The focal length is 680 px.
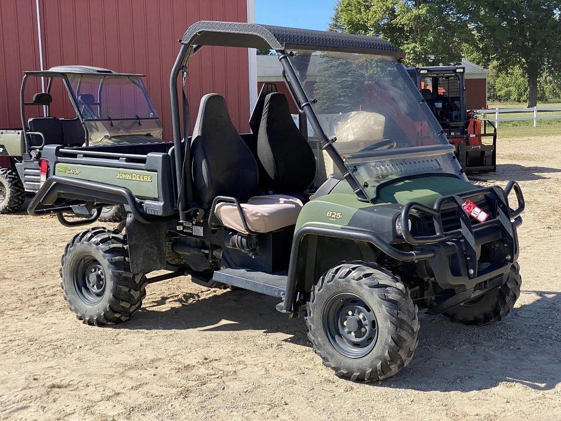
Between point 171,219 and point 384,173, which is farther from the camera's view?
point 171,219

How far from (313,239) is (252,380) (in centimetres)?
99

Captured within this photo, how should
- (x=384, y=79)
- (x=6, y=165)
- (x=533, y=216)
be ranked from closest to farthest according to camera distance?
(x=384, y=79) → (x=533, y=216) → (x=6, y=165)

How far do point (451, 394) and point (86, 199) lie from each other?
3406 mm

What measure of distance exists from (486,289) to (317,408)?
59.1 inches

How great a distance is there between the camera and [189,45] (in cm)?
490

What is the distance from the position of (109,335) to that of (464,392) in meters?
2.68

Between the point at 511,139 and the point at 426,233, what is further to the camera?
the point at 511,139

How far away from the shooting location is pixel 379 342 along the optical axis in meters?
4.06

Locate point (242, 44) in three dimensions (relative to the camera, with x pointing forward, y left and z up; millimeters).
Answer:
(5258, 293, 1274)

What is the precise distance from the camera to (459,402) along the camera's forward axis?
395cm

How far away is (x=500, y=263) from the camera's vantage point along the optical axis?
4.46 meters

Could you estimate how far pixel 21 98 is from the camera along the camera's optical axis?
10.2 meters

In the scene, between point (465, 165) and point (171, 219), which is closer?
point (171, 219)

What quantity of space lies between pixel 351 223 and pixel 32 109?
32.5 feet

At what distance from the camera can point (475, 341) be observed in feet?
16.3

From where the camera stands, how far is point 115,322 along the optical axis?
215 inches

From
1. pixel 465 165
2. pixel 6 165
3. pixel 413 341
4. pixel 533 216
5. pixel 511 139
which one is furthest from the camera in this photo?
pixel 511 139

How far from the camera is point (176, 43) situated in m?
13.7

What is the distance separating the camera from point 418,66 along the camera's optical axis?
1340 inches

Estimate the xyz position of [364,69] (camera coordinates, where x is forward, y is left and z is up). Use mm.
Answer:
(4965, -611, 1024)

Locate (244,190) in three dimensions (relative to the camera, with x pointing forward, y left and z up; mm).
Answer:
(5352, 285, 156)

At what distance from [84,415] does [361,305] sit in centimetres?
174
